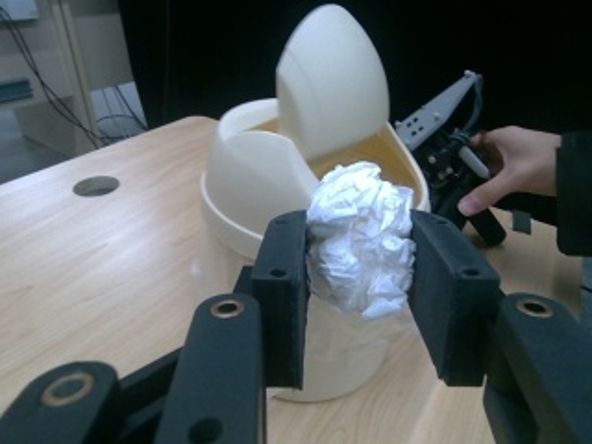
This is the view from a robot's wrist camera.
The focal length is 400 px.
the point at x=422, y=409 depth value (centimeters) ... 26.9
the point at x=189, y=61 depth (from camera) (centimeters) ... 136.9
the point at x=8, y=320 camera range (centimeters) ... 31.8
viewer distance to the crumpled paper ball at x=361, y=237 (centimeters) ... 9.6
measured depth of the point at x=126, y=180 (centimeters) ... 49.8
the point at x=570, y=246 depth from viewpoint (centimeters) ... 29.7
